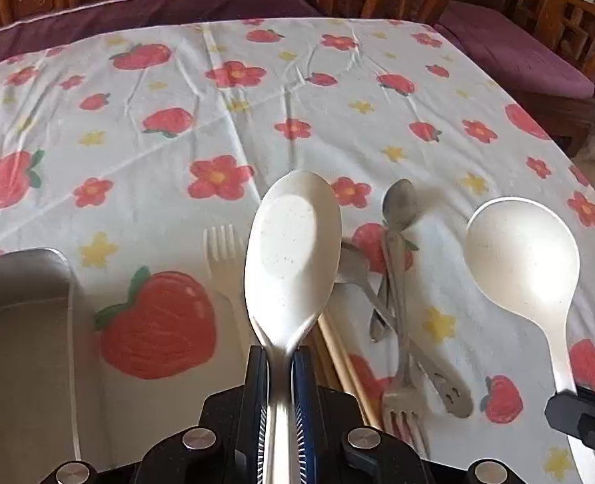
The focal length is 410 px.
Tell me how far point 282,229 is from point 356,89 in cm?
37.2

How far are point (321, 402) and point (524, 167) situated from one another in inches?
16.39

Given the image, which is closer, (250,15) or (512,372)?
(512,372)

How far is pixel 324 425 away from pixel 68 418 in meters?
0.192

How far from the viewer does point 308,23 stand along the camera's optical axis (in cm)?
57.3

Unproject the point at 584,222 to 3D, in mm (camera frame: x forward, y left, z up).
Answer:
(364, -311, 24)

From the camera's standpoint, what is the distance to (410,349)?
0.256 m

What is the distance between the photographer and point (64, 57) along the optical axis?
464mm

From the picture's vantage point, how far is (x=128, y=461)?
192mm

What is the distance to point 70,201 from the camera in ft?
0.997

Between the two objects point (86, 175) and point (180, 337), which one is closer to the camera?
point (180, 337)

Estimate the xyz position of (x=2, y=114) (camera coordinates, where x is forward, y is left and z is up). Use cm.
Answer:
(37.7, 34.6, 15.6)

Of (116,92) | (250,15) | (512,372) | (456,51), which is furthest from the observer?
(250,15)

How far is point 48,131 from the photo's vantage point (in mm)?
360

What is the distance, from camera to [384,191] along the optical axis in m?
0.346

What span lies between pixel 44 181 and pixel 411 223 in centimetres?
32.2

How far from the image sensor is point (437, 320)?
27.2 cm

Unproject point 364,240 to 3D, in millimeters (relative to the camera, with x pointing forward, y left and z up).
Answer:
(309, -51, 1)

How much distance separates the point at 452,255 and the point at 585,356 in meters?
0.144

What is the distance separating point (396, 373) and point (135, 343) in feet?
0.544

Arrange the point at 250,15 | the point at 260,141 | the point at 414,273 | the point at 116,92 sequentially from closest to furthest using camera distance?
the point at 414,273, the point at 260,141, the point at 116,92, the point at 250,15

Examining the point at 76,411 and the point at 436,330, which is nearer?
the point at 76,411

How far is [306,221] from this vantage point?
0.432 ft
